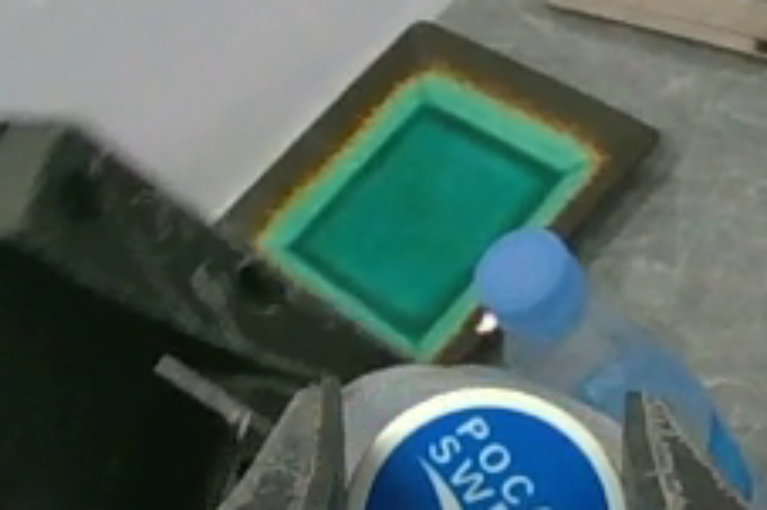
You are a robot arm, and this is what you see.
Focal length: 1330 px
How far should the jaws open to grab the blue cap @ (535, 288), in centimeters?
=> about 4 centimeters
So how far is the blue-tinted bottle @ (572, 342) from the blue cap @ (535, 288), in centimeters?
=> about 3 centimeters
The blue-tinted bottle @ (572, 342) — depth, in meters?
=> about 0.43 meters
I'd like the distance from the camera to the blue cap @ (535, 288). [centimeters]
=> about 42 centimeters
